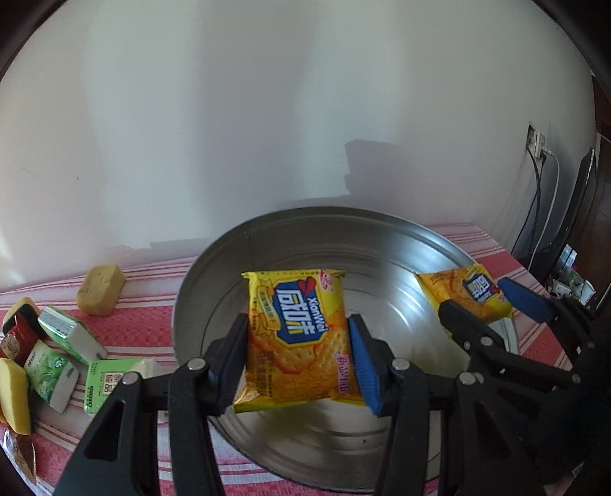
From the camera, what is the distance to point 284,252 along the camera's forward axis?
0.749 feet

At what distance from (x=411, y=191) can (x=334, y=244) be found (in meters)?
0.169

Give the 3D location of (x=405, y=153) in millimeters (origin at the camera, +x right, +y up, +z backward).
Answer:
(140, 149, -260)

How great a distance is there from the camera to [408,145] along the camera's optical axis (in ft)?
0.832

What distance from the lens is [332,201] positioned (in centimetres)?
28.1

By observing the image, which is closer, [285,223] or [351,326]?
[351,326]

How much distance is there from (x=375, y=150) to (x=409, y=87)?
0.331 feet

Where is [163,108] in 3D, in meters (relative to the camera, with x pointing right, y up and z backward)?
(-0.133, 0.153, -0.161)

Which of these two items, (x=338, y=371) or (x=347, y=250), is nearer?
(x=338, y=371)

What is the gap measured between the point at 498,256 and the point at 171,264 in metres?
0.516

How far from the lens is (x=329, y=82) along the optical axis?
18.7 cm

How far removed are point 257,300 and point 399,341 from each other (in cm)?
13.7

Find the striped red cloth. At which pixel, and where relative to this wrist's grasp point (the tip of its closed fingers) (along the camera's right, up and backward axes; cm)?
[145,324], offset (-14.2, -2.0, -4.6)

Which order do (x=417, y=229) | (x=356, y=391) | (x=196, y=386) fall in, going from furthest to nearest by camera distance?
(x=417, y=229)
(x=356, y=391)
(x=196, y=386)

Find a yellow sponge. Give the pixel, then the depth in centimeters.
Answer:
(100,290), 17.4 centimeters

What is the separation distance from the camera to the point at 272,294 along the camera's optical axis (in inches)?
4.34

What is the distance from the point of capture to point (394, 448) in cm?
4.3

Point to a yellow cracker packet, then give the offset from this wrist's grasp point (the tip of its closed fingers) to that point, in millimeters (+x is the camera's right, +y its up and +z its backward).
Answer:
(296, 340), offset (-1, 2, 30)

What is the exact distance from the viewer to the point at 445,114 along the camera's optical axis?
23.1 cm

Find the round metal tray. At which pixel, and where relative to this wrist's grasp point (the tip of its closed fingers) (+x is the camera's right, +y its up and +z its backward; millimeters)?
[214, 263], offset (-66, 36, -43)

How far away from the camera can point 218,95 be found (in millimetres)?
171
